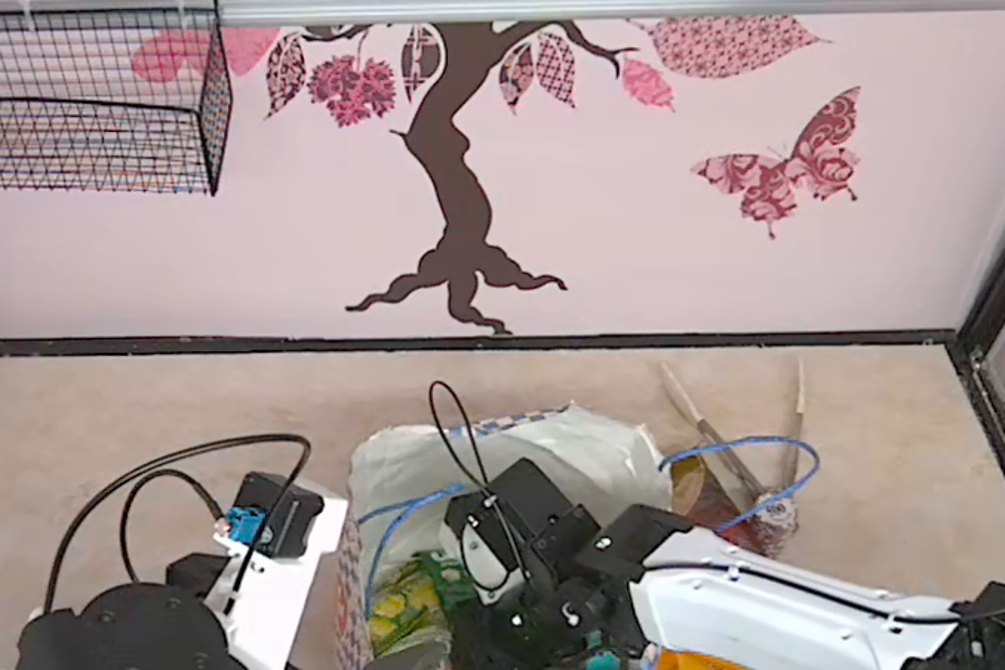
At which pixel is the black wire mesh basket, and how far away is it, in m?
(17, 65), 0.957 m
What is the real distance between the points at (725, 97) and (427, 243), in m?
0.343
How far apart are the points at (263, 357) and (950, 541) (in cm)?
74.9
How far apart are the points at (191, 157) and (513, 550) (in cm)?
41.5
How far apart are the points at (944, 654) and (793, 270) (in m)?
0.778
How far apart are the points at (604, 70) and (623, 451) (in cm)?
40.1
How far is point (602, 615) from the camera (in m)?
0.662
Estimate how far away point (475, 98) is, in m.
1.055
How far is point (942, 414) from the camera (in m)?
1.176
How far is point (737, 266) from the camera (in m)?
1.212
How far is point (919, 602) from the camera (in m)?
0.539
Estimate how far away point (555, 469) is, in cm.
91.2
